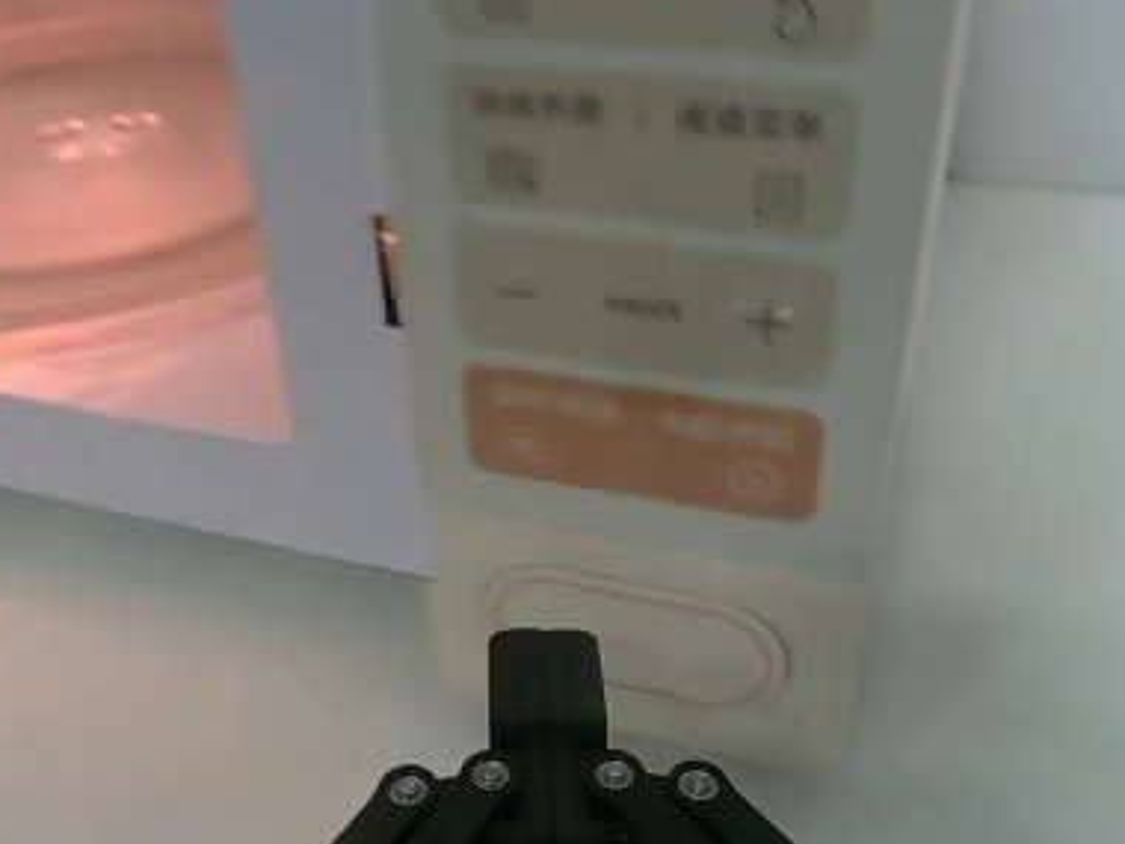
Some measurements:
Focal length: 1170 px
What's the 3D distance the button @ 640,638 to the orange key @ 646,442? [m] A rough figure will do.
around 0.05 meters
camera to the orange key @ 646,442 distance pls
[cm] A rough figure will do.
around 19 centimeters
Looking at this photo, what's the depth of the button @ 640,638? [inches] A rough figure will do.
around 8 inches
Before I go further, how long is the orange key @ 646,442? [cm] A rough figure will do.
around 6 centimeters
